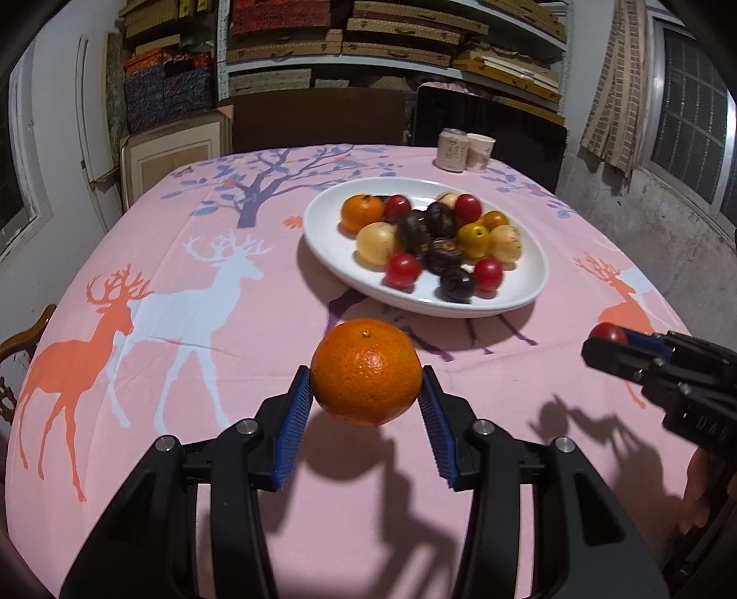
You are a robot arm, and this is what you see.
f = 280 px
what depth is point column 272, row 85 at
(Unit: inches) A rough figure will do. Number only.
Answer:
39
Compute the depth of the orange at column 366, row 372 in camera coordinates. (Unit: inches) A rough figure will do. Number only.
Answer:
4
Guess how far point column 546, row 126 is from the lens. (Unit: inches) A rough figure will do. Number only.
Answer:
44
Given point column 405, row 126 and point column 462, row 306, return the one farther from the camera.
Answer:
point column 405, row 126
